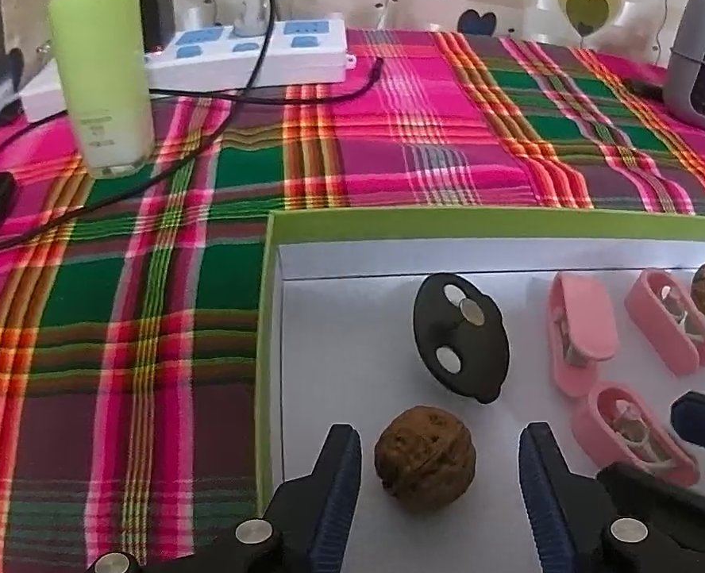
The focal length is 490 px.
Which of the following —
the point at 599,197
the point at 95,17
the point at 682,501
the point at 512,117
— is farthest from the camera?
the point at 512,117

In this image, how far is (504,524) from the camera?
0.130m

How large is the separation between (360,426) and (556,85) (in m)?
0.328

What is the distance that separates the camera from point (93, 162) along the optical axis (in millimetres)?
238

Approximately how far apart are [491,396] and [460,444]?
28mm

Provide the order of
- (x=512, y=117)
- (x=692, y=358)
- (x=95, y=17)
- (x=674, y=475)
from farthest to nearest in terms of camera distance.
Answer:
(x=512, y=117), (x=95, y=17), (x=692, y=358), (x=674, y=475)

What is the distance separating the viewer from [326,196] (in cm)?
23.2

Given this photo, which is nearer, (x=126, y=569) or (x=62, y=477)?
(x=126, y=569)

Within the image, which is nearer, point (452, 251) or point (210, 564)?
point (210, 564)

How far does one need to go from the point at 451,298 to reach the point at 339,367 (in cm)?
4.5

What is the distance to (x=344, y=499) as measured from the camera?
0.312 ft

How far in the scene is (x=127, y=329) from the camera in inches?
7.07

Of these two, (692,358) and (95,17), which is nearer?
(692,358)

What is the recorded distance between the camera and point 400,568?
0.122 m

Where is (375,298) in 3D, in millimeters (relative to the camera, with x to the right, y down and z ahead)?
(9, 4, 188)

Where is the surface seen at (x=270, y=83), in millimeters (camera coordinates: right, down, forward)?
(-61, -139, 316)

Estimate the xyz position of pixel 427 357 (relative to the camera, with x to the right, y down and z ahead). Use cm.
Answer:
(2.2, 2.1, 14.4)

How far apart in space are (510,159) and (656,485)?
202mm

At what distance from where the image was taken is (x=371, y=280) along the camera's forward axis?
19.3cm

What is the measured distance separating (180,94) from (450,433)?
0.873 feet

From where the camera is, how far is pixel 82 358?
17.0 cm

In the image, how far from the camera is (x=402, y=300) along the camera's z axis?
0.188 meters

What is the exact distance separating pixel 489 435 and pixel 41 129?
1.169ft
